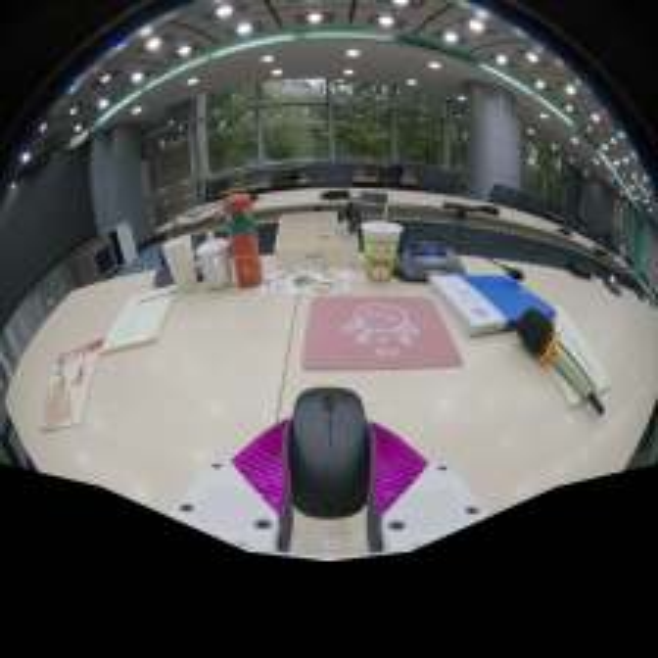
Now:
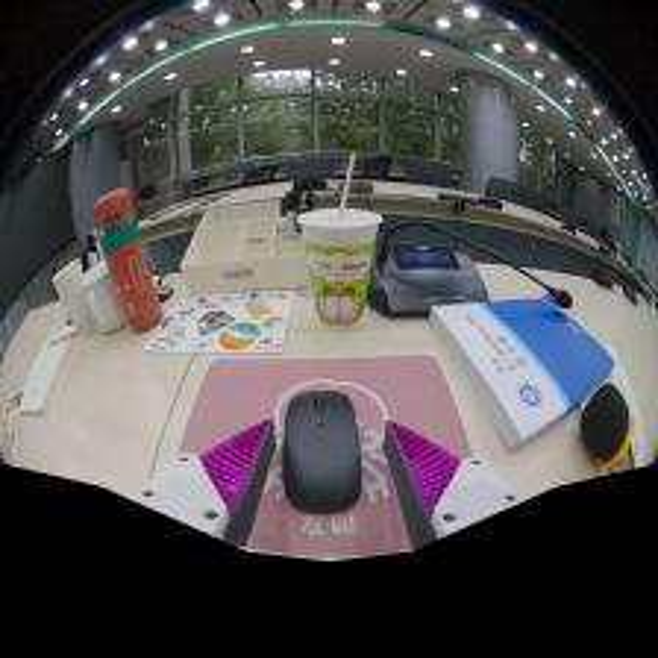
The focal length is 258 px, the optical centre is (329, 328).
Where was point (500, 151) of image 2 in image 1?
[504, 159]
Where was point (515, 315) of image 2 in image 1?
[481, 282]
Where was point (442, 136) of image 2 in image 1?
[451, 142]
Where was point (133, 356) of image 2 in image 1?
[250, 299]
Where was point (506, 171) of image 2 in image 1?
[510, 178]
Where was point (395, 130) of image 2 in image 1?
[406, 135]
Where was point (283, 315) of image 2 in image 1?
[346, 278]
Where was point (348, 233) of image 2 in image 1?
[387, 235]
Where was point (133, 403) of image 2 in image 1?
[264, 319]
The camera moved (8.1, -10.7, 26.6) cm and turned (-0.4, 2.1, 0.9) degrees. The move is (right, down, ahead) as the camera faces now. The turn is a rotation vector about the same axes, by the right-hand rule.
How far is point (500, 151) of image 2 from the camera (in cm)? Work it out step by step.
Match in image 1: (504, 159)
Lens distortion: too large to triangulate
Depth by eye: about 227.9 cm
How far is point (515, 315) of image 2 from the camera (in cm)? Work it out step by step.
Match in image 1: (481, 282)
Lens distortion: too large to triangulate
Depth by eye: about 30.1 cm
